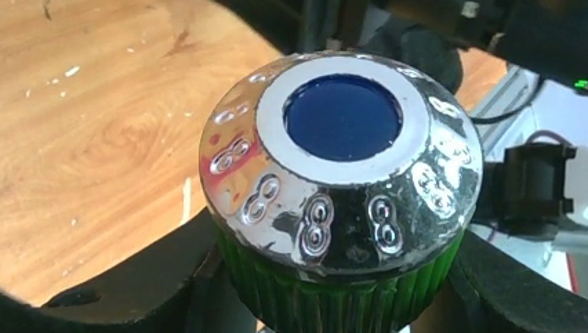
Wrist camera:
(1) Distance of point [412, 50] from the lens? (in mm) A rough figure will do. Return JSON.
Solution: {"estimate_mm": 491}
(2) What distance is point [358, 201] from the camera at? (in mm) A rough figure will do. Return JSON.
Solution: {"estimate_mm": 72}
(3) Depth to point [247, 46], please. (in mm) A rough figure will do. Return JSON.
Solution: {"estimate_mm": 413}
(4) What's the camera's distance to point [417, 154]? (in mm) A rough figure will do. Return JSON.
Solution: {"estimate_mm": 74}
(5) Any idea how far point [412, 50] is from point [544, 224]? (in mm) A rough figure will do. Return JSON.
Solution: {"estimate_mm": 197}
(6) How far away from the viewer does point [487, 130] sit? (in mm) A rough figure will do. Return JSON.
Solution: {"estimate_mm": 733}
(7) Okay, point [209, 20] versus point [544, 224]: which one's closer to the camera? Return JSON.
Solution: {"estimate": "point [209, 20]"}
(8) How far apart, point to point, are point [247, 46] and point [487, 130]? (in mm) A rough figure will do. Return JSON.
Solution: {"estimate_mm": 424}
